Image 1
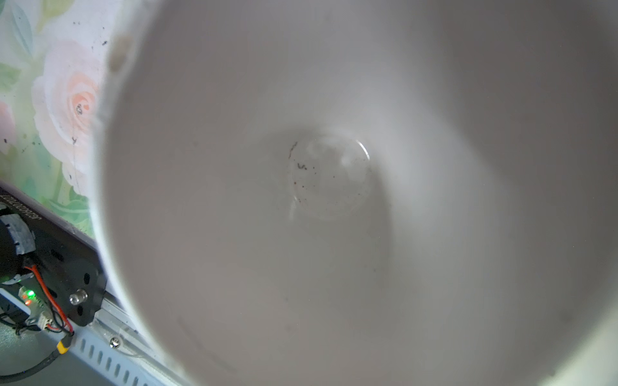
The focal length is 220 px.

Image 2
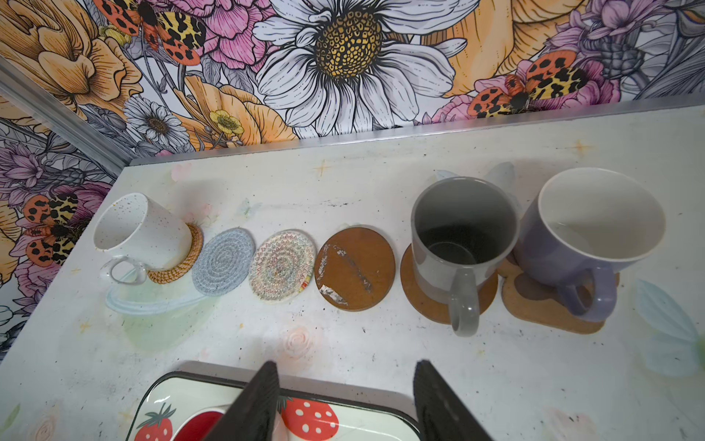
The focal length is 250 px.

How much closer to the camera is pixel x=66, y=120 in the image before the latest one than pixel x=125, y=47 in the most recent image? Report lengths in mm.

227 mm

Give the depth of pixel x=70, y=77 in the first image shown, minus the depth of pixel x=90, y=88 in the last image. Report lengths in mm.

-313 mm

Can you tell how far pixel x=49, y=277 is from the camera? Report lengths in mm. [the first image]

approximately 198 mm

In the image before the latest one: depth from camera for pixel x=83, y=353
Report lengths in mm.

approximately 221 mm

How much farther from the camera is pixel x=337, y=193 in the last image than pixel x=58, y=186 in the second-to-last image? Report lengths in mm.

216 mm

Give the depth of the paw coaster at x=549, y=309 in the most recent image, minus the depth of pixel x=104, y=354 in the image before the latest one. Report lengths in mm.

45 mm

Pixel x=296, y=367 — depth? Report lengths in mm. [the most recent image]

approximately 302 mm

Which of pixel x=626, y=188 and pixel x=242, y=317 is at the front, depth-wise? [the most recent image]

pixel x=626, y=188

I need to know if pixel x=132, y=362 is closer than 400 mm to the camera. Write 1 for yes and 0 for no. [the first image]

1

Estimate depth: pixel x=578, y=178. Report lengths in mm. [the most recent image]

approximately 231 mm

